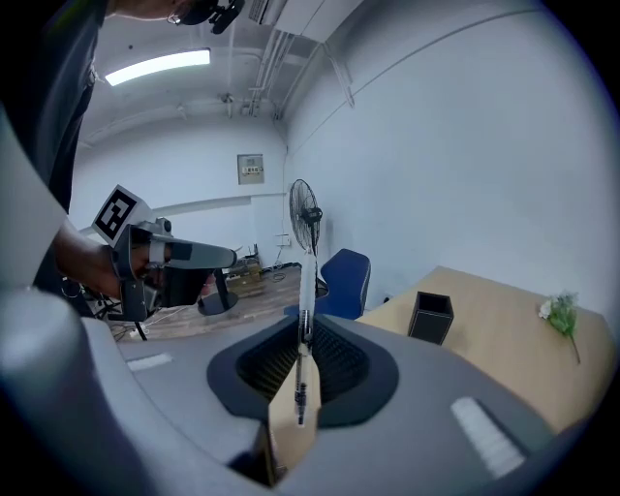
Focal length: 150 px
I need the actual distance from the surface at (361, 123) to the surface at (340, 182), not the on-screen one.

0.59 m.

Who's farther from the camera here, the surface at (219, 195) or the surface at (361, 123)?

The surface at (219, 195).

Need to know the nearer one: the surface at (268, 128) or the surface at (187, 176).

The surface at (187, 176).

